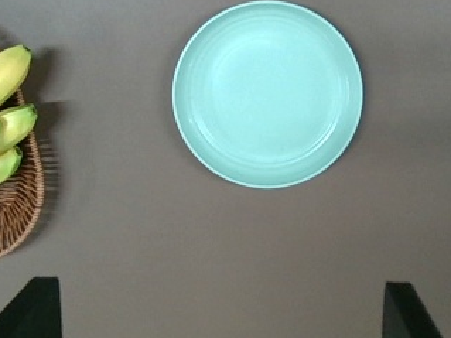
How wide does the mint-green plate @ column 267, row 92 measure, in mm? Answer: about 198 mm
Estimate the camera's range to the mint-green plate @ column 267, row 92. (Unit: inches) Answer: about 23.3 in
